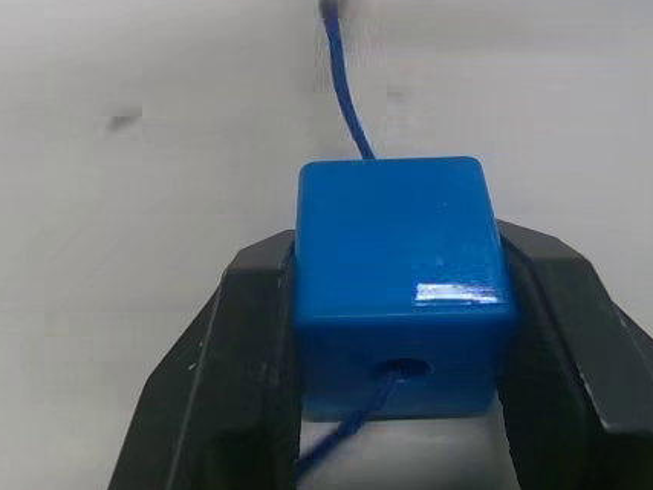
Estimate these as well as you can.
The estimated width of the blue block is 2.7 cm.
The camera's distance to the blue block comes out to 7.6 cm.
